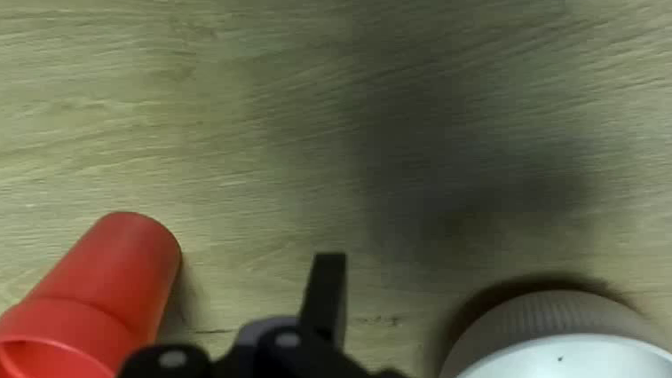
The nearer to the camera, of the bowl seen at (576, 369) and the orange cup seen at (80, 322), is the orange cup.
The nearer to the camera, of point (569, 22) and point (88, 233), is point (569, 22).
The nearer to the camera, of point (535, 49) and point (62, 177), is point (535, 49).
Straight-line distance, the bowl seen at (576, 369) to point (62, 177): 33.1 cm.
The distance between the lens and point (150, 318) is 33.7 cm.
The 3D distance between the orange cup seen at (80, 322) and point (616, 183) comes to 27.4 cm.
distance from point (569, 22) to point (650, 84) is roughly 5.3 cm
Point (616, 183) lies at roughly 34.1 cm from the camera.
